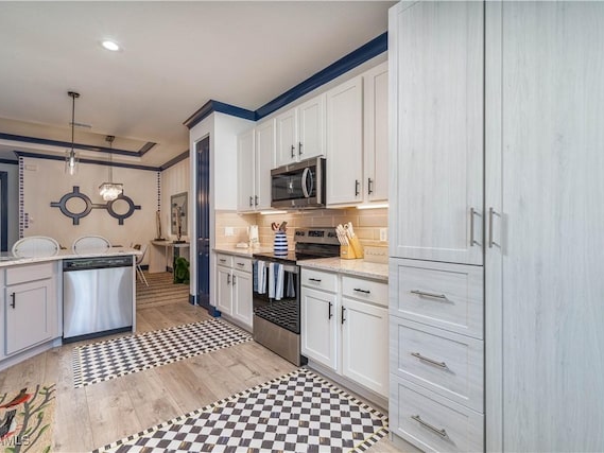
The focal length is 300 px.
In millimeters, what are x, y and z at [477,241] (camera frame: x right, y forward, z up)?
(761, 1322, -64)

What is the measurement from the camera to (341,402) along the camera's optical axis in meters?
2.01

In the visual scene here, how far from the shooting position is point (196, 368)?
246 cm

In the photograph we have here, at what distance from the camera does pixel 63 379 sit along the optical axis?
2.25m

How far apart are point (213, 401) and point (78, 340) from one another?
1949 millimetres

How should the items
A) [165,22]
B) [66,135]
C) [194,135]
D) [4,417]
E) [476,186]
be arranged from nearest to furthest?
[476,186] → [4,417] → [165,22] → [194,135] → [66,135]

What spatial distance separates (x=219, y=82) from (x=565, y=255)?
10.5 ft

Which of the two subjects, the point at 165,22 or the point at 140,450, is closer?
the point at 140,450

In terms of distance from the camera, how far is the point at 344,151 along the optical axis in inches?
98.0

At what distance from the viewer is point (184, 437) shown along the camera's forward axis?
165cm

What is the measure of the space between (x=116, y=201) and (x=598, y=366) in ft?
26.5

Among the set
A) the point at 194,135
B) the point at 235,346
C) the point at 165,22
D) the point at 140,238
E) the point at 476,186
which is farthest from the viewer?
the point at 140,238

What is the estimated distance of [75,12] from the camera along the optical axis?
2088 mm

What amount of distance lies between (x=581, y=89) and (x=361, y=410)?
6.43 feet

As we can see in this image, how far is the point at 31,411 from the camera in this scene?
1849 mm

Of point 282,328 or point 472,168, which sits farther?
point 282,328

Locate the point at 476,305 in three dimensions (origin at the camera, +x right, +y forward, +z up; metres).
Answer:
(0.76, 1.33, -0.34)

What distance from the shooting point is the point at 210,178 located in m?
3.81

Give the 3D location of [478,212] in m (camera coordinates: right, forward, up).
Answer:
(0.76, 1.32, 0.06)

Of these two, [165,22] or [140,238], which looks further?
[140,238]

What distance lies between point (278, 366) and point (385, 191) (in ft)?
5.47

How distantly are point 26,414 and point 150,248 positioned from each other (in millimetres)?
5890

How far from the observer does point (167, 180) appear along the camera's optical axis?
7400mm
